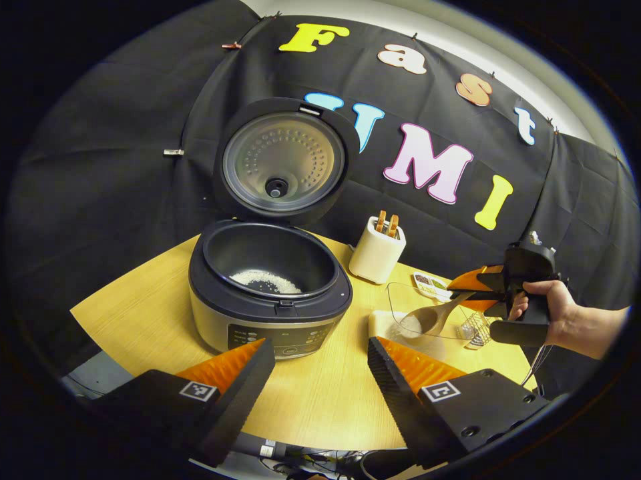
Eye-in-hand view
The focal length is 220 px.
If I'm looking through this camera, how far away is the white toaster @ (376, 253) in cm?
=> 57.8
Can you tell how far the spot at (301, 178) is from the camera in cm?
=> 36.6
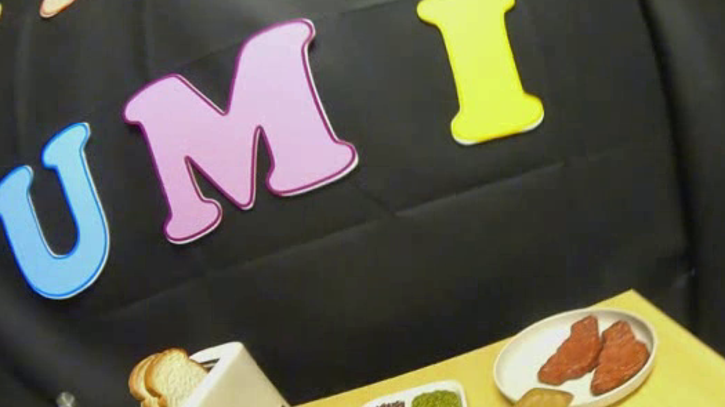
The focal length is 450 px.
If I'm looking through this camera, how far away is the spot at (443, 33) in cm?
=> 68.5
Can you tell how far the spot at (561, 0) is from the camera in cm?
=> 67.7
